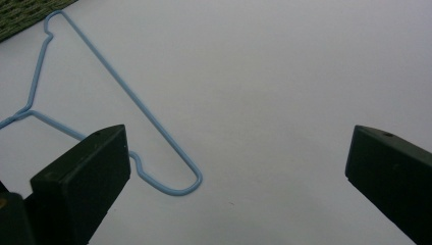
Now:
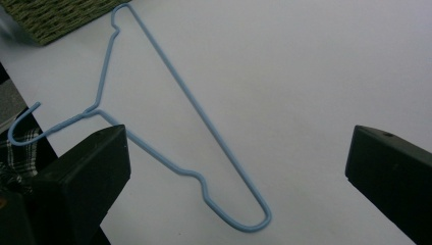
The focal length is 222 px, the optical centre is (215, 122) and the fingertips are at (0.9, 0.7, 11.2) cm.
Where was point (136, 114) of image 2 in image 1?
[72, 112]
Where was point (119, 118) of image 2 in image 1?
[55, 117]
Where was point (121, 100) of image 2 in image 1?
[56, 99]
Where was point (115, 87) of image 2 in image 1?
[49, 88]
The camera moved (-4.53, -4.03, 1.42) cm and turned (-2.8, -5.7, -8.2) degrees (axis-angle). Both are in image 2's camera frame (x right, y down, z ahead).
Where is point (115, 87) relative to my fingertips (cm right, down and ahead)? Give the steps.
Match in image 1: (49, 88)
Lens distortion: small
Corrected for the turn = (49, 88) rotated by (2.8, 5.7, 8.2) degrees = (86, 59)
Shift in x = 86 − 115 = -29 px
Pixels from centre = 86 − 215 = -129 px
Depth = (focal length × move right − pixels from centre × move ahead) ÷ shift = (222 × (-4.53) − (-129) × 1.42) ÷ (-29) = (-1005.66 − (-183.18)) ÷ (-29) = -822.48 ÷ (-29) = 28.4 cm
Right of the camera = (x − centre x) × depth ÷ focal length = (115 − 215) × 28.4 ÷ 222 = -12.8 cm
Down from the camera = (y − centre y) × depth ÷ focal length = (87 − 122) × 28.4 ÷ 222 = -4.5 cm
Offset = (right, down, depth) − fingertips = (-12.8, -4.5, 28.4) − (0.9, 0.7, 11.2) = (-13.7, -5.2, 17.2) cm
Would closing now pinch that exact spot? no
